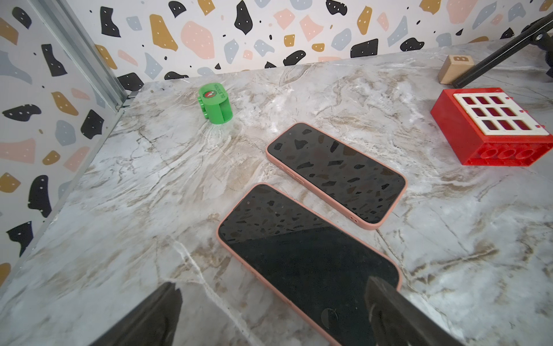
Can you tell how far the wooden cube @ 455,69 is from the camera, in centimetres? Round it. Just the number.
30
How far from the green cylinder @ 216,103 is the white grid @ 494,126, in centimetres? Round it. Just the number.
32
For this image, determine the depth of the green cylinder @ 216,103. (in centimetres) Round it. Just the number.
27
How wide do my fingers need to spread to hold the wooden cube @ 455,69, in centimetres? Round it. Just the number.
3
